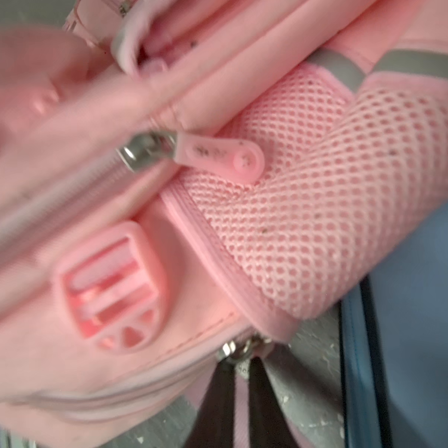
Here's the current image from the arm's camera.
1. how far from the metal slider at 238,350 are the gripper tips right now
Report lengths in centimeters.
My estimate: 1.3 centimeters.
